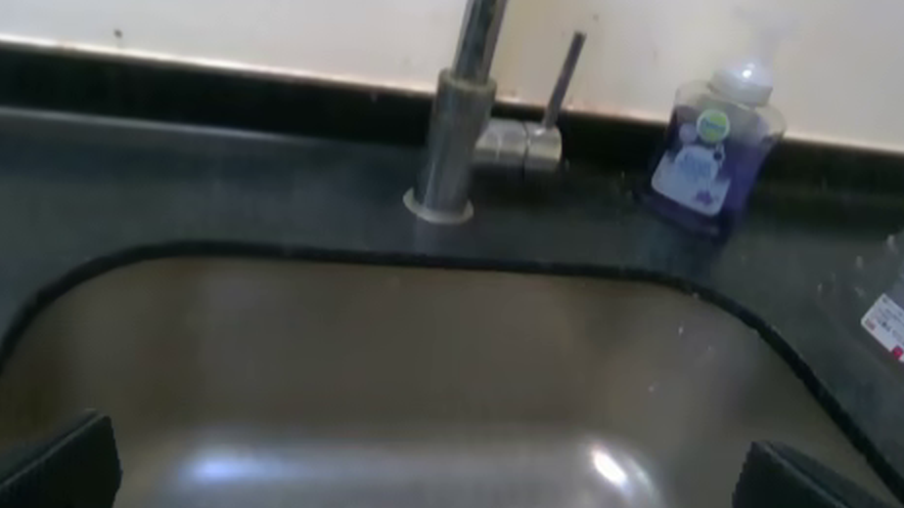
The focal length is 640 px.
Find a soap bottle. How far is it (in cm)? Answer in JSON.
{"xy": [726, 129], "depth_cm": 44.5}
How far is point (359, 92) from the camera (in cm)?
46.6
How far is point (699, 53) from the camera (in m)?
0.516
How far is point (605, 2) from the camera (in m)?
0.480
